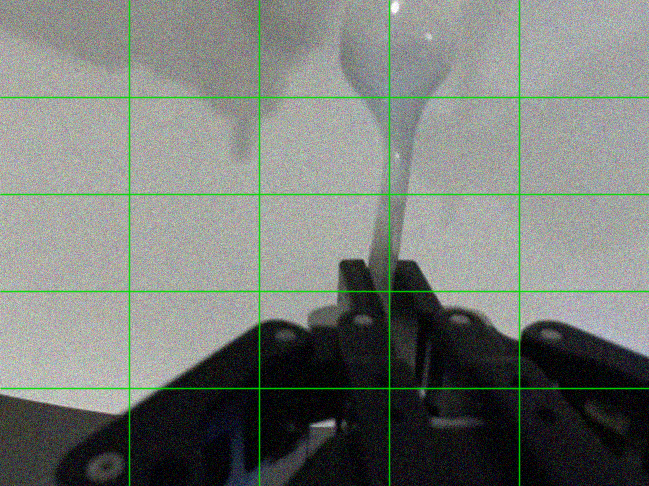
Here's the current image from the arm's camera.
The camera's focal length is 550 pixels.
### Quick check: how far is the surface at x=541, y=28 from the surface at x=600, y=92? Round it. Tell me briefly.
It's about 5 centimeters.

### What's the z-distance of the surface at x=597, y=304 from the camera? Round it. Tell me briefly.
The depth is 38 centimeters.

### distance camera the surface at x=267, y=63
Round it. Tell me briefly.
Looks like 23 centimeters.

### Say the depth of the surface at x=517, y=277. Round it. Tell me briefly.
Its depth is about 35 centimeters.

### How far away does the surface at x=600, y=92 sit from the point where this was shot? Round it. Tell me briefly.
It's 25 centimeters away.

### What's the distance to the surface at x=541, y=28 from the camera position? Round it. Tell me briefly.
22 centimeters from the camera.

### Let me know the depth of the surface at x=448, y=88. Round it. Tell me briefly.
Looks like 24 centimeters.

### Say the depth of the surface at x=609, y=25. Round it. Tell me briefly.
22 centimeters from the camera.

